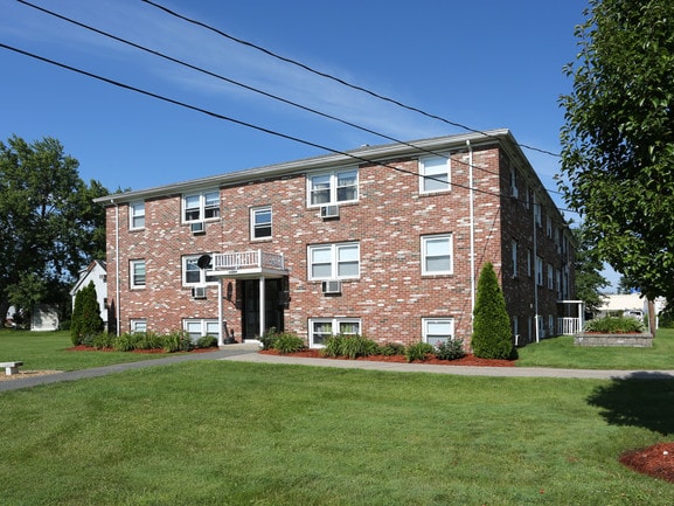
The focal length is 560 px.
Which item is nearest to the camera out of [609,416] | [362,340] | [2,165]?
[609,416]

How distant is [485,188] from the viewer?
17.2 metres

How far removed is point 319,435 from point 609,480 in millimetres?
3591

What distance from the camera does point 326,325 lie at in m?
19.7

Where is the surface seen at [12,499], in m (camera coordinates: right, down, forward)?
(-3.15, 2.39, 5.44)

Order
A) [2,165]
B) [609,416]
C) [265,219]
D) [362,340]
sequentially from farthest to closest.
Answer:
[2,165], [265,219], [362,340], [609,416]

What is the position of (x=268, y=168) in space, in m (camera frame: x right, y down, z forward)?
(-2.58, -3.15, 21.09)

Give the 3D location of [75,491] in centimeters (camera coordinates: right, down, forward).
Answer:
(-263, 240, 565)

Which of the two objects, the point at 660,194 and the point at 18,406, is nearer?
the point at 660,194

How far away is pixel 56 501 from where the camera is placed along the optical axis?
5.36 m

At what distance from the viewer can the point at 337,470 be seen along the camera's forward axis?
611 cm

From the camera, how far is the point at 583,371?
44.7 ft

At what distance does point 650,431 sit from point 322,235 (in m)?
13.5

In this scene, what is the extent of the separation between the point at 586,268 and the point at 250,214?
41.0 meters

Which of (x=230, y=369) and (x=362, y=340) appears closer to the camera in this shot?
(x=230, y=369)

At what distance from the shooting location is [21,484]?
5937 millimetres

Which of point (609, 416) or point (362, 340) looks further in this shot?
point (362, 340)

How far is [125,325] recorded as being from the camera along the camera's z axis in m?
25.3

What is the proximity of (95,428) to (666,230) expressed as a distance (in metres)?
7.77

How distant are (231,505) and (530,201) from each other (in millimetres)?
20302

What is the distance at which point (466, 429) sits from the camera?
7.85 m

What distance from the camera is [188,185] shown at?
911 inches

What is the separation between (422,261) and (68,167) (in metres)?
41.2
